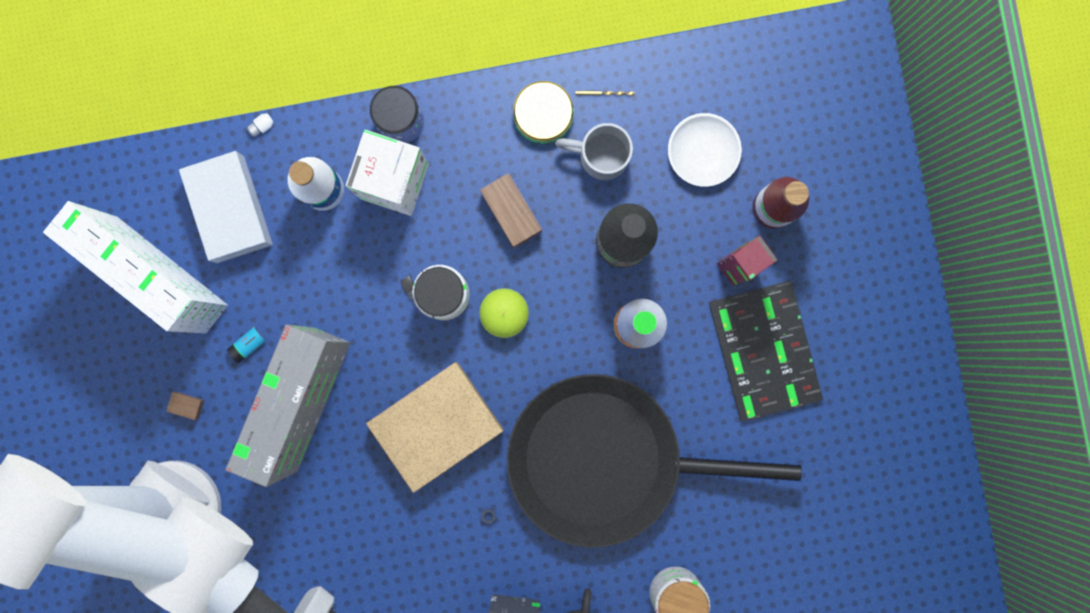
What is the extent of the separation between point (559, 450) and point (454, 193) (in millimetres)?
392

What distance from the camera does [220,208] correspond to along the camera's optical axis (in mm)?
2422

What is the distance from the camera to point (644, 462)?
97.58 inches

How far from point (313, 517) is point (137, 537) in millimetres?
521

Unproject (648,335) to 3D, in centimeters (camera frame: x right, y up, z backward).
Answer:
(13.6, -3.9, -231.3)

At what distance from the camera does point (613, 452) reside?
8.133 ft

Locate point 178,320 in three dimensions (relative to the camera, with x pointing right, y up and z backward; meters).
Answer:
(-0.467, -0.018, -2.243)

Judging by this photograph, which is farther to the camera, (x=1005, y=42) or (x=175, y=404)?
(x=175, y=404)

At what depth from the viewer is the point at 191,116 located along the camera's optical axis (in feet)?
10.414

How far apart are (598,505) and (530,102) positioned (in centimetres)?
57.3

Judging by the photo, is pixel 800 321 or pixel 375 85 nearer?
pixel 800 321

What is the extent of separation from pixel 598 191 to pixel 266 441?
24.07 inches

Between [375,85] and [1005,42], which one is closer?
[1005,42]

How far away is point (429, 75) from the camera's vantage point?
3177 mm

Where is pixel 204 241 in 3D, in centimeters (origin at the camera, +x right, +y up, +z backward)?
(-46.7, 9.0, -242.0)

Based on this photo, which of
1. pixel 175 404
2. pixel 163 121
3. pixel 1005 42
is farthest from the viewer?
pixel 163 121

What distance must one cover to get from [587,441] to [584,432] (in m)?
0.014

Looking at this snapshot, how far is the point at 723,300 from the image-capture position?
247.5cm

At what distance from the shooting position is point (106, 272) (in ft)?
7.306

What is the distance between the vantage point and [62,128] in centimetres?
317.3

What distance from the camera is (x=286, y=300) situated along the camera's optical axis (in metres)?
2.487

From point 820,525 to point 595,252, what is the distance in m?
0.499

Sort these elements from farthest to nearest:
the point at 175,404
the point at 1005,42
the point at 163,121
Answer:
the point at 163,121
the point at 175,404
the point at 1005,42
